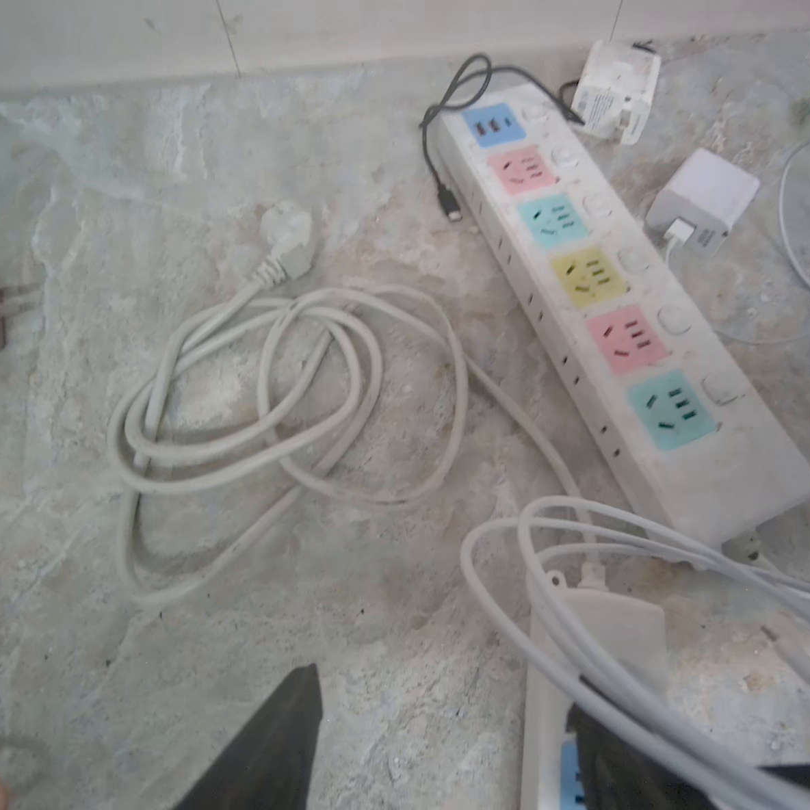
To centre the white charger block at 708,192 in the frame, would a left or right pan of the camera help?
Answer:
right
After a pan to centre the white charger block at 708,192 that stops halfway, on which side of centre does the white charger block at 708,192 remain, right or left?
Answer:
right
